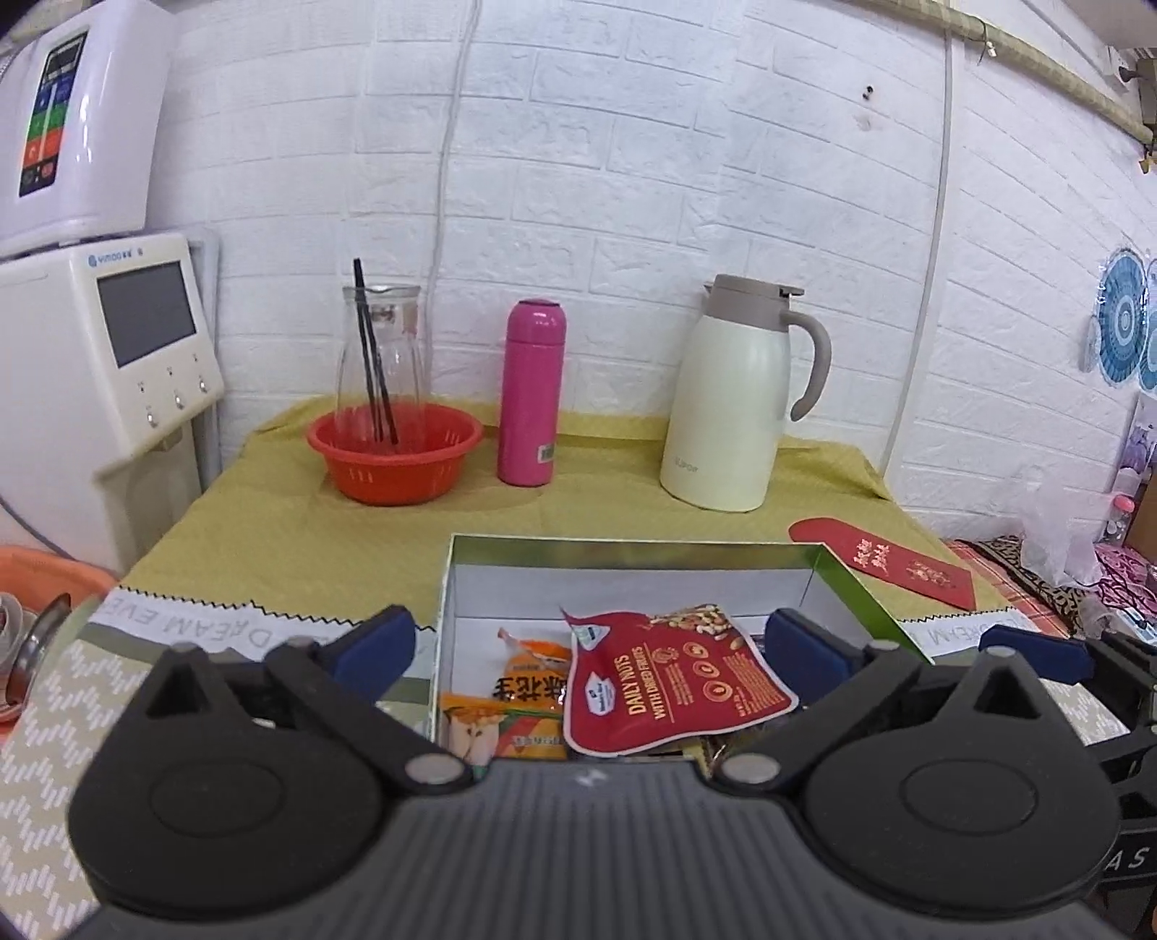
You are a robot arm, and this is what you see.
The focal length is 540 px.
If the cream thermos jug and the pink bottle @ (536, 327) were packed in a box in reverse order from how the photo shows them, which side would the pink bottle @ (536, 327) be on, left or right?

right

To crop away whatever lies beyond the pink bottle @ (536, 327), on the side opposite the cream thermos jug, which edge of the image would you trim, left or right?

left

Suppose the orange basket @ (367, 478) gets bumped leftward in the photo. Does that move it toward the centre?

no

